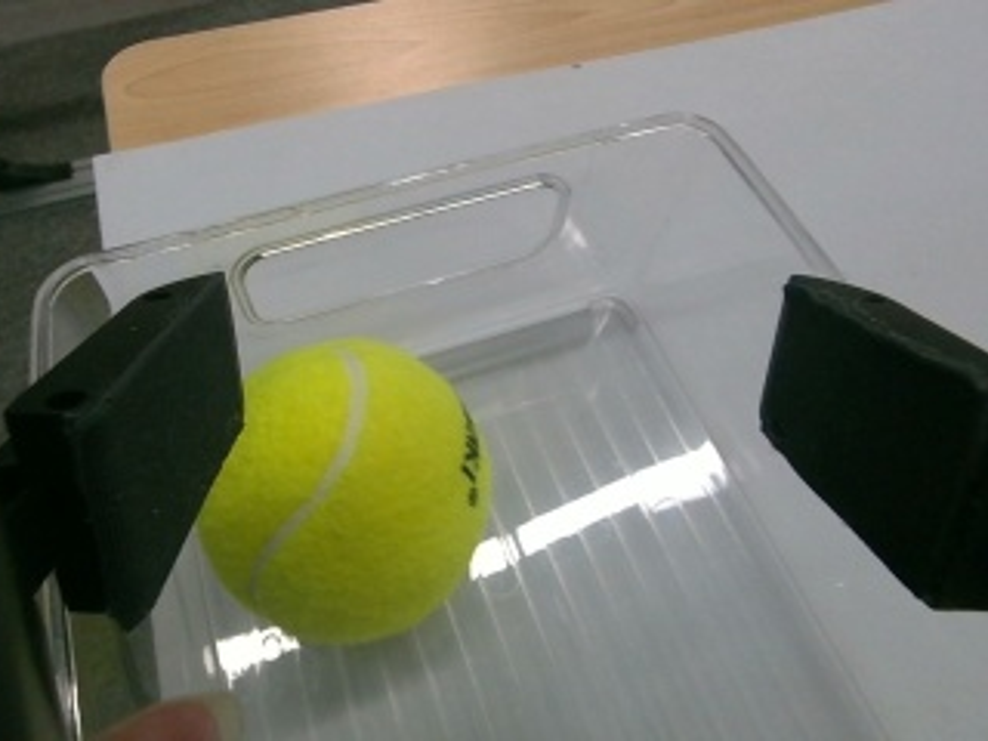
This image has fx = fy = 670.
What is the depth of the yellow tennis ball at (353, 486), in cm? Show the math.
Actual size ≈ 6.4 cm
Opposite edges: (301, 636), (401, 351)
Size in the image = √((401 − 301)² + (636 − 351)²) = 302 px
Distance = focal length × actual size / size in the image = 670 × 6.4 / 302 = 14.2 cm
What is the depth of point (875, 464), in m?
0.081
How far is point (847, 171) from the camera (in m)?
0.264
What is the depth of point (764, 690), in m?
0.168
